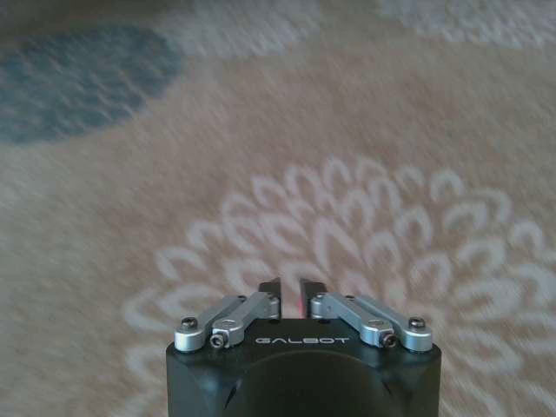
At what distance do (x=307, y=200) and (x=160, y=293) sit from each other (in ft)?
0.60

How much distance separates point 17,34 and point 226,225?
670 mm

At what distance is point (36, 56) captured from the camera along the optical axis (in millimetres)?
620

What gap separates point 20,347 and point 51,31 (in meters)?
0.66

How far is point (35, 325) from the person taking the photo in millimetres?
308

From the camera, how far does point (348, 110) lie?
0.48 metres

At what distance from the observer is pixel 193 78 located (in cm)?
55.1

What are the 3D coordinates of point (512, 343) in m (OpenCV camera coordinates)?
(0.198, 0.110, 0.277)

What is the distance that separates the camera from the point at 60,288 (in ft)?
1.08

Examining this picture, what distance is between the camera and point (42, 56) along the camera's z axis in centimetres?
62.0

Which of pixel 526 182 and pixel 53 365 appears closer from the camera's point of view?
pixel 53 365

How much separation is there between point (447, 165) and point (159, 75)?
0.46m

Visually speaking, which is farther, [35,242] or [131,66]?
[131,66]

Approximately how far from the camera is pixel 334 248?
342mm

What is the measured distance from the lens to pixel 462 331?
0.28 m

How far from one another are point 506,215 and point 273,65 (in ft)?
1.34

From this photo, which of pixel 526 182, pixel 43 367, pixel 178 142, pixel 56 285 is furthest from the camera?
pixel 178 142

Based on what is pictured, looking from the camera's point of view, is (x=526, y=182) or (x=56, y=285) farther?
(x=526, y=182)

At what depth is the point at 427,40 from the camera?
58.8 centimetres

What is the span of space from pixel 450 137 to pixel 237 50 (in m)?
0.39

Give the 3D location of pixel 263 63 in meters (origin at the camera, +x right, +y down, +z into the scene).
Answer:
(-0.016, -0.247, 0.570)

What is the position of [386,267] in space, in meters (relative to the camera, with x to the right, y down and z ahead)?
(0.108, 0.055, 0.326)

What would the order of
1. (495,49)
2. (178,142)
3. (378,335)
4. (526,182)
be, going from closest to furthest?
(378,335), (526,182), (178,142), (495,49)
